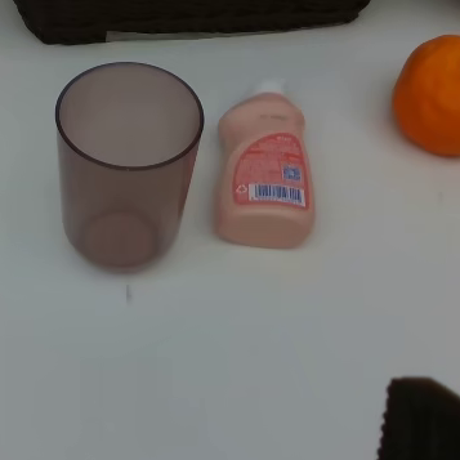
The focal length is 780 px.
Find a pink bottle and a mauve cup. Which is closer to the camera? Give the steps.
Pink bottle: pixel (263, 192), depth ≈ 42.1 cm
Mauve cup: pixel (129, 119), depth ≈ 37.6 cm
Comparison: 37.6 < 42.1
Closer to the camera: mauve cup
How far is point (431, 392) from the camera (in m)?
0.112
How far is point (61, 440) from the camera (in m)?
0.364
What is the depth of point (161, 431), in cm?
36.9
